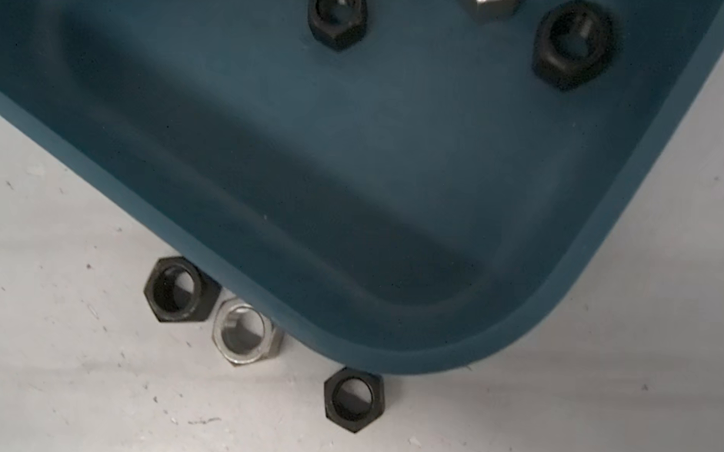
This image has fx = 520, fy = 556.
**Question:** I'd like the distance from the camera to the dark teal storage box at 280,166. Measure in cm. A rough figure will do. Write numbers in words.
**Answer:** Twenty-one centimetres

**Question:** what depth is pixel 695,336 at
Measure in cm. A rough figure will do. Write numbers in words.
**Answer:** Eighteen centimetres

**Question:** Relative to the camera, is pixel 107,109 farther off than pixel 716,197? True or false?
**Answer:** True

